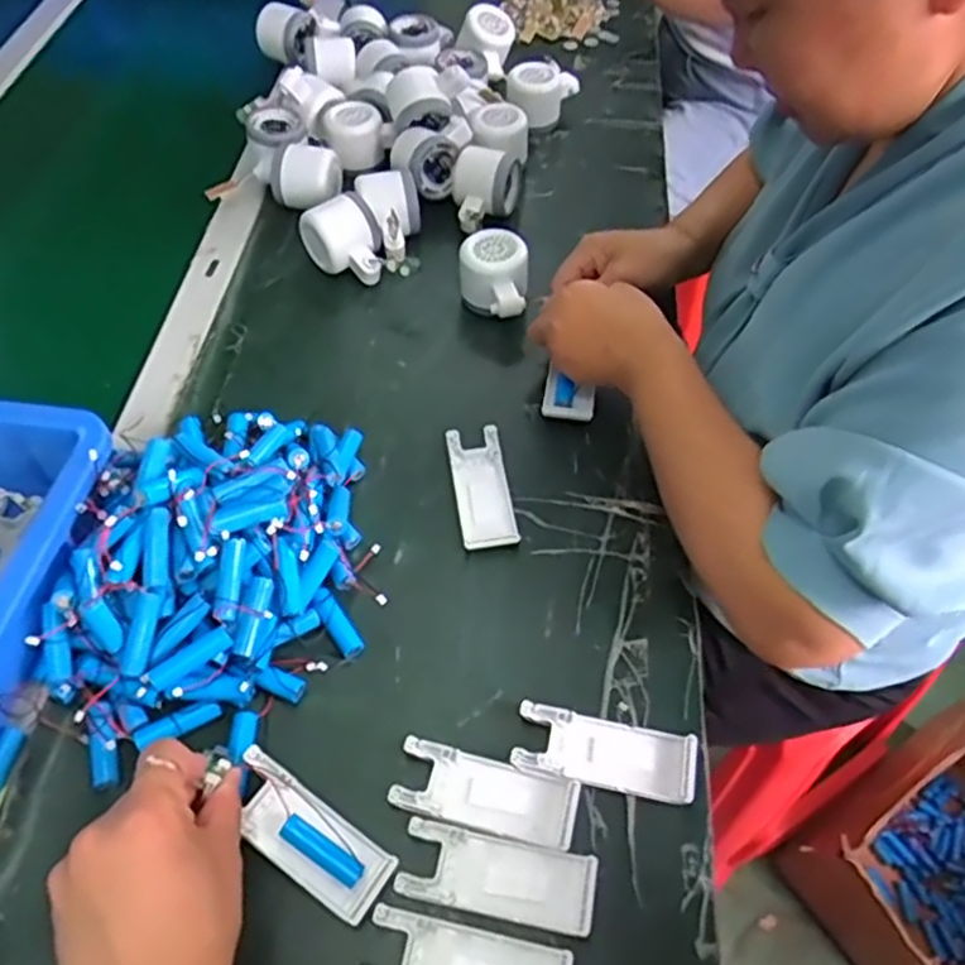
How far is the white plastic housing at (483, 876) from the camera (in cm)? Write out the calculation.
Edges: (396, 876), (592, 920)
True size ~ 10.8 cm
Size in the image = sqrt((592 - 396)**2 + (920 - 876)**2) = 201 px
Focal length ~ 780 px
Distance = focal length * true size / size in the image = 780 * 10.8 / 201 = 41.9 cm
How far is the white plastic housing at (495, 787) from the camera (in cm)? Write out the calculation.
Edges: (389, 789), (571, 840)
True size ~ 10.8 cm
Size in the image = sqrt((571 - 389)**2 + (840 - 789)**2) = 189 px
Distance = focal length * true size / size in the image = 780 * 10.8 / 189 = 44.6 cm
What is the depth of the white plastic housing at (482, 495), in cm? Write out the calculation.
Edges: (485, 426), (505, 546)
True size ~ 8.9 cm
Size in the image = sqrt((505 - 485)**2 + (546 - 426)**2) = 122 px
Distance = focal length * true size / size in the image = 780 * 8.9 / 122 = 56.9 cm
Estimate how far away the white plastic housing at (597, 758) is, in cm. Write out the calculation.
Edges: (520, 716), (697, 753)
True size ~ 10.7 cm
Size in the image = sqrt((697 - 520)**2 + (753 - 716)**2) = 181 px
Distance = focal length * true size / size in the image = 780 * 10.7 / 181 = 46.1 cm
